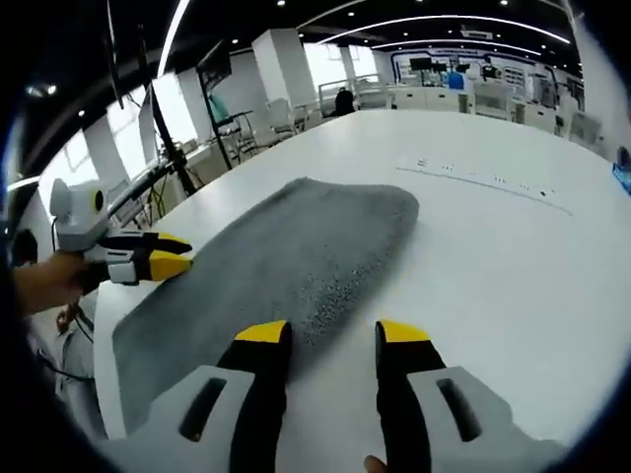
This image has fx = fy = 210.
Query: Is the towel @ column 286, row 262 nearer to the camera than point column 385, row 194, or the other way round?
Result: the towel @ column 286, row 262
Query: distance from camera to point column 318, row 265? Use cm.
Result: about 15.6 centimetres
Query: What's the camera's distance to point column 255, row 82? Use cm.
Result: about 376.4 centimetres
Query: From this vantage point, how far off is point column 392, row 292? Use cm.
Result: about 14.3 centimetres
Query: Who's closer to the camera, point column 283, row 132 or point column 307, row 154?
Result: point column 307, row 154
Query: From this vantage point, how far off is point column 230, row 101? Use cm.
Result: about 358.7 centimetres
